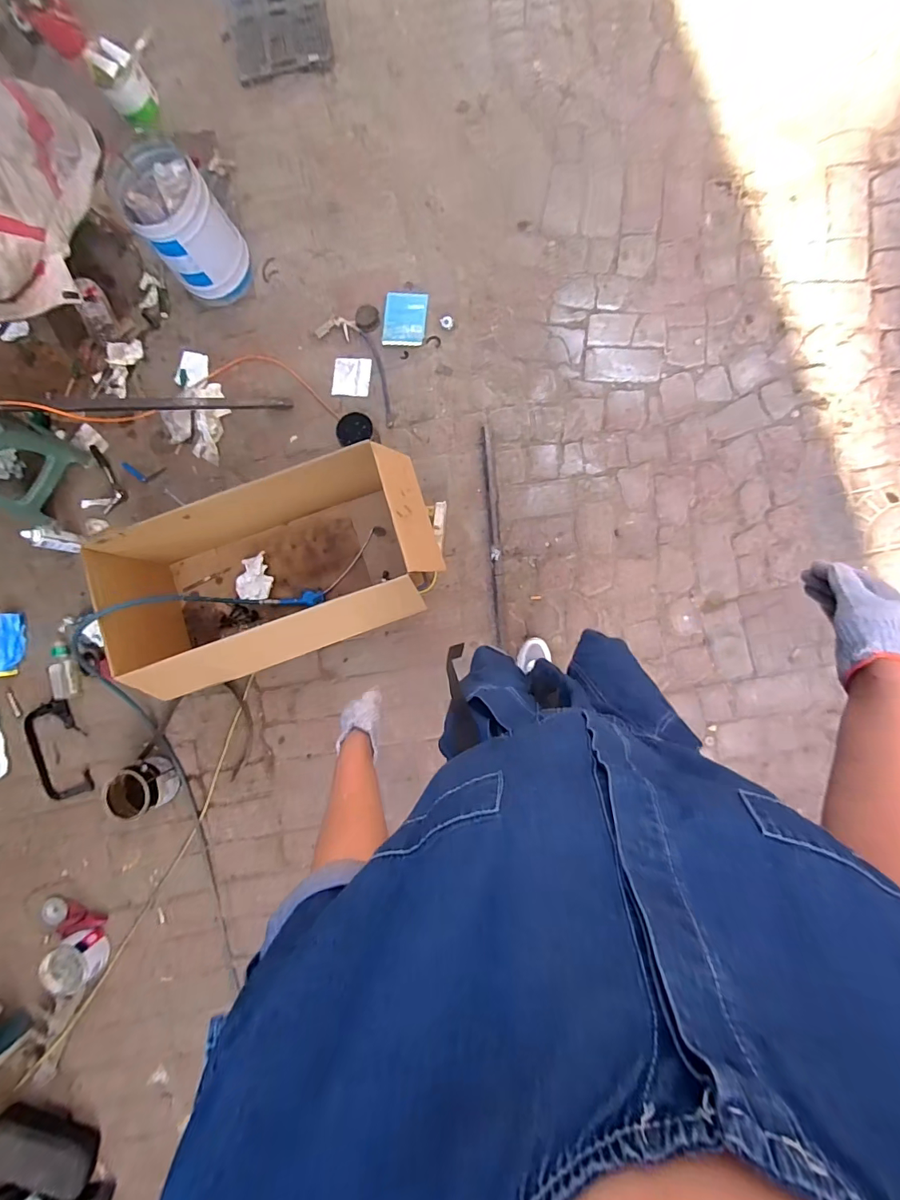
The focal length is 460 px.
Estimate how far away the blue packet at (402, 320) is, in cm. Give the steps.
Edges: (405, 292), (405, 348)
Physical size ≈ 18.5 cm
Apparent size = 348 - 292 = 56 px
Depth = focal length * physical size / apparent size = 460 * 18.5 / 56 = 152.0 cm
